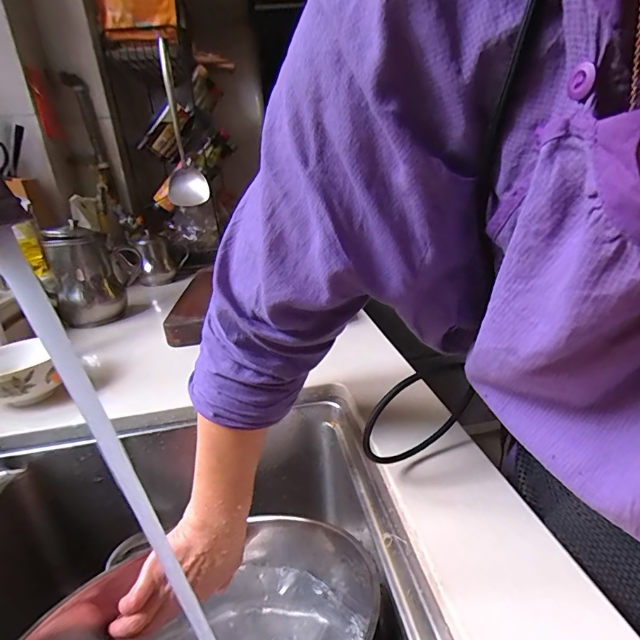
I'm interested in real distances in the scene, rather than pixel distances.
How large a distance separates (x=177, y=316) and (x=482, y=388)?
1.660ft

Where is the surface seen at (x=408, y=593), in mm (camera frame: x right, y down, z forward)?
(61, 188, 285)

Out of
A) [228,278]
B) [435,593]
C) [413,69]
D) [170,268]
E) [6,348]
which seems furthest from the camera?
[170,268]

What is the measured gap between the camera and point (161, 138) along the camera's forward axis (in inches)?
39.56

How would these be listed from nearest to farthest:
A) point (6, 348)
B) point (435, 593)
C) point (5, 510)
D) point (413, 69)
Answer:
point (413, 69), point (435, 593), point (5, 510), point (6, 348)

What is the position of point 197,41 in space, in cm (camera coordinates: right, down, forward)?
(-35.5, -80.4, 119.9)

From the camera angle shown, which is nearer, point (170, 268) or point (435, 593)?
point (435, 593)

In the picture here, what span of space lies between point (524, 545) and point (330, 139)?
28.5cm

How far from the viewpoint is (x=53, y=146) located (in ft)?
3.185

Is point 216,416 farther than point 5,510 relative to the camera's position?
No

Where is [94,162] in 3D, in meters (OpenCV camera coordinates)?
(-0.552, -0.386, 1.018)

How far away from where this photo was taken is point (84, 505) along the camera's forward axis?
521mm

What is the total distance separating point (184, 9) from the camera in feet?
3.763

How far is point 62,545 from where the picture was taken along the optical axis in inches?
20.31

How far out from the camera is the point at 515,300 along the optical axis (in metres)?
0.187

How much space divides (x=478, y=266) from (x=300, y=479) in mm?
375

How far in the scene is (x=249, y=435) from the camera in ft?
1.240

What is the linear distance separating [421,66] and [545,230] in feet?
0.293

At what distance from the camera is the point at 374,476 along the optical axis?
372mm

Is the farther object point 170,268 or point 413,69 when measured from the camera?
point 170,268

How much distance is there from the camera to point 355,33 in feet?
0.606

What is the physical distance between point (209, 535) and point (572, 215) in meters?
0.383

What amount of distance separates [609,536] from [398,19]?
0.302 metres
